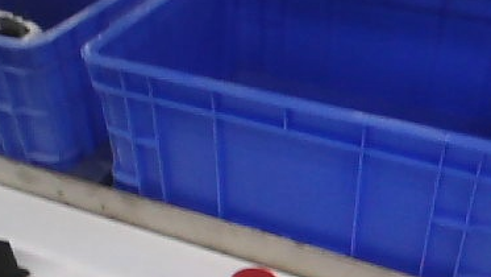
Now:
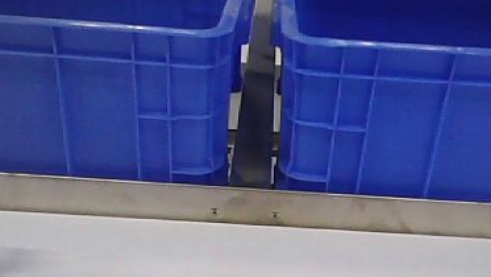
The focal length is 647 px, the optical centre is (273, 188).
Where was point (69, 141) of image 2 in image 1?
[357, 224]
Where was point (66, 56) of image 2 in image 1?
[372, 151]
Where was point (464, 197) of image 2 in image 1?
out of view
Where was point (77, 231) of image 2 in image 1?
out of view
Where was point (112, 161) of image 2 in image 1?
[395, 250]
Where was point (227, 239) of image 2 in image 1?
out of view
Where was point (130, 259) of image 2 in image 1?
out of view
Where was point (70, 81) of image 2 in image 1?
[371, 173]
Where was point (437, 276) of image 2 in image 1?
out of view
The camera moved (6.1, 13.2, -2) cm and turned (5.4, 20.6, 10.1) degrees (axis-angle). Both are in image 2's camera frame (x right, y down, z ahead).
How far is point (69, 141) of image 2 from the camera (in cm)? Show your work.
In image 1: (357, 224)
Lens distortion: small
With the camera's turn undone = (357, 224) rotated by (-5.4, -20.6, -10.1) degrees = (133, 292)
Disparity in y = 292 - 141 = 151 px
Pixels from centre = 292 - 188 = 104 px
Depth = (focal length * move down - pixels from centre * move ahead) / disparity = (647 * 13.2 - 104 * (-2)) / 151 = (8540.4 - (-208)) / 151 = 8748.4 / 151 = 57.9 cm
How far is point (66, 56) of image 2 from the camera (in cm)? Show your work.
In image 1: (372, 151)
Lens distortion: small
With the camera's turn undone = (372, 151) rotated by (-5.4, -20.6, -10.1) degrees = (135, 216)
Disparity in y = 216 - 56 = 160 px
Pixels from centre = 216 - 188 = 28 px
Depth = (focal length * move down - pixels from centre * move ahead) / disparity = (647 * 13.2 - 28 * (-2)) / 160 = (8540.4 - (-56)) / 160 = 8596.4 / 160 = 53.7 cm
